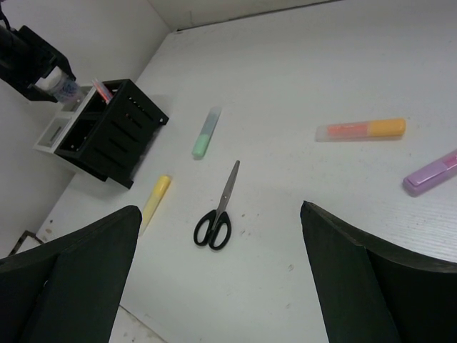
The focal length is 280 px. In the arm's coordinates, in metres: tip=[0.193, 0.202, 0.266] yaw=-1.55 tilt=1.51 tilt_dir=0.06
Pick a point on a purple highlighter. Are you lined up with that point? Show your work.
Purple highlighter: at (435, 173)
Spot straight below the gripper: (325, 298)
Error right in the picture ≈ 0.153 m
Error up in the picture ≈ 0.116 m
Picture right, in the arm's axes = (cos(yaw), sin(yaw)) = (cos(-1.55), sin(-1.55)) = (0.021, -1.000)
Picture up, in the arm's axes = (-sin(yaw), cos(yaw)) = (1.000, 0.021)
Move = error right * picture right + error up * picture up = 0.153 * (0.021, -1.000) + 0.116 * (1.000, 0.021) = (0.119, -0.151) m
New position = tip + move = (0.193, 0.202) + (0.119, -0.151) = (0.312, 0.051) m
Length of the move = sqrt(0.119^2 + (-0.151)^2) = 0.192 m
Lined up (within 0.02 m)? 0.192 >= 0.02, so no
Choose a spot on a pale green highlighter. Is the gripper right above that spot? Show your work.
Pale green highlighter: at (201, 146)
Spot straight below the gripper: (325, 298)
Error right in the picture ≈ -0.170 m
Error up in the picture ≈ 0.281 m
Picture right, in the arm's axes = (cos(yaw), sin(yaw)) = (cos(-1.55), sin(-1.55)) = (0.021, -1.000)
Picture up, in the arm's axes = (-sin(yaw), cos(yaw)) = (1.000, 0.021)
Move = error right * picture right + error up * picture up = -0.170 * (0.021, -1.000) + 0.281 * (1.000, 0.021) = (0.277, 0.176) m
New position = tip + move = (0.193, 0.202) + (0.277, 0.176) = (0.470, 0.378) m
Length of the move = sqrt(0.277^2 + 0.176^2) = 0.328 m
Lined up (within 0.02 m)? 0.328 >= 0.02, so no
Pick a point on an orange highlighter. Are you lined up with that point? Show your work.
Orange highlighter: at (388, 128)
Spot straight below the gripper: (325, 298)
Error right in the picture ≈ 0.127 m
Error up in the picture ≈ 0.194 m
Picture right, in the arm's axes = (cos(yaw), sin(yaw)) = (cos(-1.55), sin(-1.55)) = (0.021, -1.000)
Picture up, in the arm's axes = (-sin(yaw), cos(yaw)) = (1.000, 0.021)
Move = error right * picture right + error up * picture up = 0.127 * (0.021, -1.000) + 0.194 * (1.000, 0.021) = (0.197, -0.123) m
New position = tip + move = (0.193, 0.202) + (0.197, -0.123) = (0.390, 0.079) m
Length of the move = sqrt(0.197^2 + (-0.123)^2) = 0.232 m
Lined up (within 0.02 m)? 0.232 >= 0.02, so no
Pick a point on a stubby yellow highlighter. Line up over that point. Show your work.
Stubby yellow highlighter: at (161, 187)
Spot straight below the gripper: (325, 298)
Error right in the picture ≈ -0.259 m
Error up in the picture ≈ 0.218 m
Picture right, in the arm's axes = (cos(yaw), sin(yaw)) = (cos(-1.55), sin(-1.55)) = (0.021, -1.000)
Picture up, in the arm's axes = (-sin(yaw), cos(yaw)) = (1.000, 0.021)
Move = error right * picture right + error up * picture up = -0.259 * (0.021, -1.000) + 0.218 * (1.000, 0.021) = (0.213, 0.264) m
New position = tip + move = (0.193, 0.202) + (0.213, 0.264) = (0.406, 0.466) m
Length of the move = sqrt(0.213^2 + 0.264^2) = 0.339 m
Lined up before the move (within 0.02 m)? 0.339 >= 0.02, so no
